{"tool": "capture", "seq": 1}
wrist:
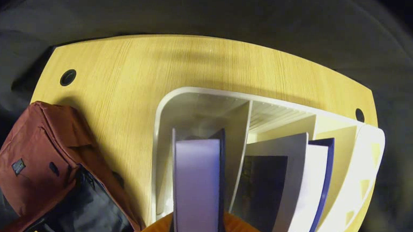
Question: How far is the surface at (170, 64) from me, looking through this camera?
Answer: 32.2 cm

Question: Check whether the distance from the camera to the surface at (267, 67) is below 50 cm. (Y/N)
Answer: Y

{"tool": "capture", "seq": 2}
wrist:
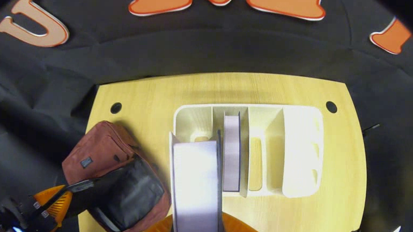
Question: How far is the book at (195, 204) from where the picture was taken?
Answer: 10.9 cm

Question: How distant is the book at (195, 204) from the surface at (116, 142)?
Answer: 38.3 cm

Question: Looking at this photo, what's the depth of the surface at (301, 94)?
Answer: 54.9 cm

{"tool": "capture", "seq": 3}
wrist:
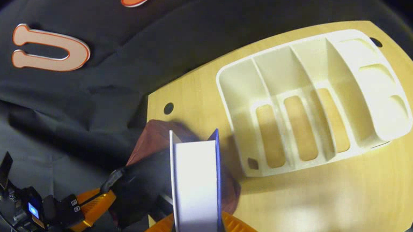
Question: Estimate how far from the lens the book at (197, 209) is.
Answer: 10.4 cm

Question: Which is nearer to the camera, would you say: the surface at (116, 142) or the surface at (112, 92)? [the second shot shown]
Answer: The surface at (116, 142)

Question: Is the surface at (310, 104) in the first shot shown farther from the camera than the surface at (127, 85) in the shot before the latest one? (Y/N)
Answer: N

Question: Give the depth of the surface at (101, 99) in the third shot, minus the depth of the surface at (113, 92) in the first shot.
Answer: 39.6 cm

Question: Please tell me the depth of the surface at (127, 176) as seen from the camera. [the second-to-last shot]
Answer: 42.8 cm

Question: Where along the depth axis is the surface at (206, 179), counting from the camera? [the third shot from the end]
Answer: 9.9 cm

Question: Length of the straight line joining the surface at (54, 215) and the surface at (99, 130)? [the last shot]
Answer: 69.8 cm

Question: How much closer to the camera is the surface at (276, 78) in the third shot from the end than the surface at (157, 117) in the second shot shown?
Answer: 21.7 cm

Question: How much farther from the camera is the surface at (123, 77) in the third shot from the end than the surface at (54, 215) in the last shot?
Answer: 15.0 cm

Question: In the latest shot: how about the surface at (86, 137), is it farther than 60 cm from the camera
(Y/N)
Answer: Y

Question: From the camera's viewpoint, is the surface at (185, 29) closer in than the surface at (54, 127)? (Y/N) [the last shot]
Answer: Y

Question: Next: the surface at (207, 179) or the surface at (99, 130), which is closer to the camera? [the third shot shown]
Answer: The surface at (207, 179)

